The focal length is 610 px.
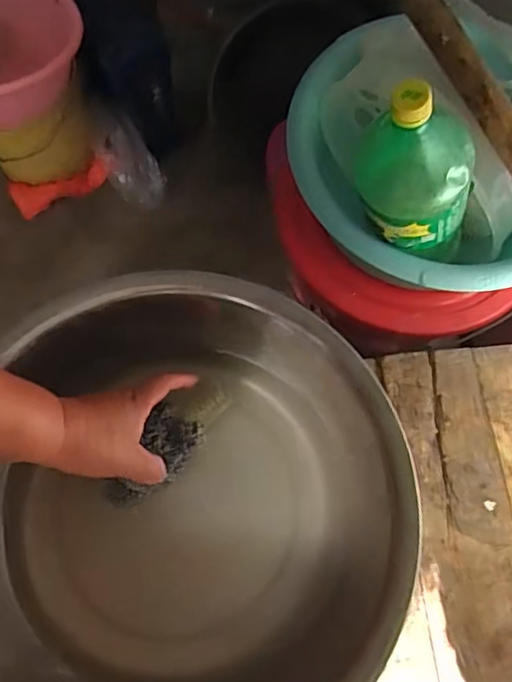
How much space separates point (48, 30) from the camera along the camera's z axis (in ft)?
3.99

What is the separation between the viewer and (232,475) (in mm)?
582

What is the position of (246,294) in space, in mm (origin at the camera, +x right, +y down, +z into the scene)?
(-8, -40, 526)

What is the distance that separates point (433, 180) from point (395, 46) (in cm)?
24.3

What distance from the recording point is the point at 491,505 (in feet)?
1.86

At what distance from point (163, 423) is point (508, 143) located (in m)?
0.42

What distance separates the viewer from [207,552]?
563 millimetres

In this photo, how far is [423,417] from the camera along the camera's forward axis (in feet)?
1.95

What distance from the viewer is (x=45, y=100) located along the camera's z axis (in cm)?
113.6

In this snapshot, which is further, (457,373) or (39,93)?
(39,93)

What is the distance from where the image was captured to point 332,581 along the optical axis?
19.89 inches

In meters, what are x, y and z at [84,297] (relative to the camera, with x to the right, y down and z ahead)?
(-0.149, -0.039, 0.530)

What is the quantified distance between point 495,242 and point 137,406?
44.7 centimetres

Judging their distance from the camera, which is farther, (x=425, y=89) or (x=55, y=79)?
(x=55, y=79)

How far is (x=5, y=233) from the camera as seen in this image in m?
1.51

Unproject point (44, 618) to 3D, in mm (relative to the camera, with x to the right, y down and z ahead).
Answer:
(-179, 234, 527)

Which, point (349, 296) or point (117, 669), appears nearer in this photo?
point (117, 669)

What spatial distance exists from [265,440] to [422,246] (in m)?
0.24

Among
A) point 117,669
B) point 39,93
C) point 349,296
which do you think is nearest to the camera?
point 117,669

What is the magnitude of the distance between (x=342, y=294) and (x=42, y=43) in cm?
90.2

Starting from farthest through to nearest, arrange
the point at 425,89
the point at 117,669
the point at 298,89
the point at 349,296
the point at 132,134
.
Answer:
the point at 132,134 → the point at 349,296 → the point at 298,89 → the point at 117,669 → the point at 425,89

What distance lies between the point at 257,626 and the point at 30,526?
22.6cm

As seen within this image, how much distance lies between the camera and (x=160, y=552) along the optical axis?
56.8cm
